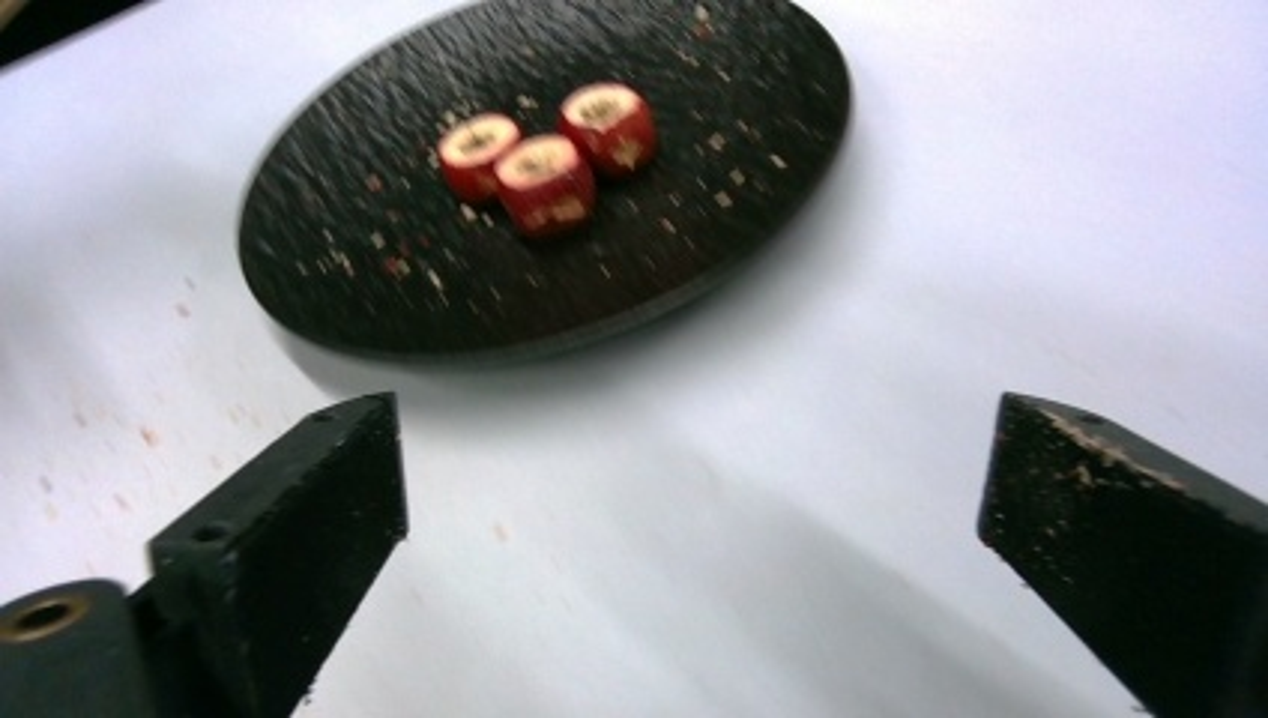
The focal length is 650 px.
need width of the red hollow-cored fruit slice at column 542, row 172
[A] 8.7 cm [B] 4.8 cm [C] 2.7 cm [D] 15.7 cm
[C] 2.7 cm
